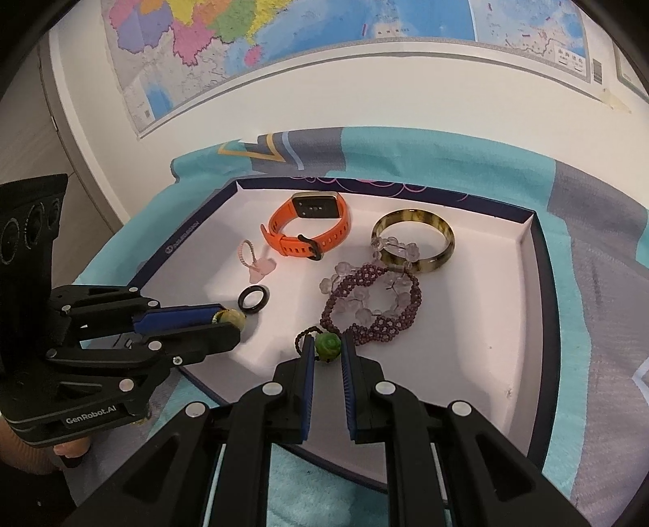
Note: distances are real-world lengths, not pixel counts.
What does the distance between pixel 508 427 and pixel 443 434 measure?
6.0cm

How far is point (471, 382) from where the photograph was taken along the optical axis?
0.341ft

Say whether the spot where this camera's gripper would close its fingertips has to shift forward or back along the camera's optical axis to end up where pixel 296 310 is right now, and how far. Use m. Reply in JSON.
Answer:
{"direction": "forward", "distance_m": 0.028}

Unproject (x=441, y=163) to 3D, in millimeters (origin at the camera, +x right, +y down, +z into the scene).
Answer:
(125, -127, 228)

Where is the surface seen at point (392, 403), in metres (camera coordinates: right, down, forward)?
(0.021, 0.039, 0.070)

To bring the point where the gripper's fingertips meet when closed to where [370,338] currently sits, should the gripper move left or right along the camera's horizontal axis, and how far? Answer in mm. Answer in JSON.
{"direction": "right", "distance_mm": 23}

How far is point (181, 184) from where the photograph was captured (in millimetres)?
422

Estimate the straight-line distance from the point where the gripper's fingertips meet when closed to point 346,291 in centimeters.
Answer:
3.6

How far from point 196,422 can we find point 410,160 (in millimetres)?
289

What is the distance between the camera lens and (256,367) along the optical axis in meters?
0.136

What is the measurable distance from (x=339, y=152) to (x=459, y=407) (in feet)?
0.968

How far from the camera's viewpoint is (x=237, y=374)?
13.5 centimetres

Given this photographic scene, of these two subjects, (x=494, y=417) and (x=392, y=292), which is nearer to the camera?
(x=494, y=417)

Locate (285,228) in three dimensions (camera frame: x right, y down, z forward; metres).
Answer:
(-0.035, -0.046, 0.215)

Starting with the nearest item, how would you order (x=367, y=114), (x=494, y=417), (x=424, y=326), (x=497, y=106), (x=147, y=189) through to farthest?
1. (x=494, y=417)
2. (x=424, y=326)
3. (x=497, y=106)
4. (x=367, y=114)
5. (x=147, y=189)

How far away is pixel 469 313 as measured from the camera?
0.129 metres

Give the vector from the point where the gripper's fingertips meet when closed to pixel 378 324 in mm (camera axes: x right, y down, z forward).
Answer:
(27, -13, 3)

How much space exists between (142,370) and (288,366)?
0.066 m

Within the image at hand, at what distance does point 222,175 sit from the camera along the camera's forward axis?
1.279ft

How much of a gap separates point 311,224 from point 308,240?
0.154 feet

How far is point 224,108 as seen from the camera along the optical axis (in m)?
0.317

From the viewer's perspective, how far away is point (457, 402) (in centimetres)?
6.7

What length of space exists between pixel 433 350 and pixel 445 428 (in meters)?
0.062

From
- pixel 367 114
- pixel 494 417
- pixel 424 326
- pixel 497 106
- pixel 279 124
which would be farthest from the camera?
pixel 279 124

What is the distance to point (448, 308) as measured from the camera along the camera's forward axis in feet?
0.440

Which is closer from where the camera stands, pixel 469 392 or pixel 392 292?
pixel 469 392

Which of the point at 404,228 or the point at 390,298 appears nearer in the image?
the point at 390,298
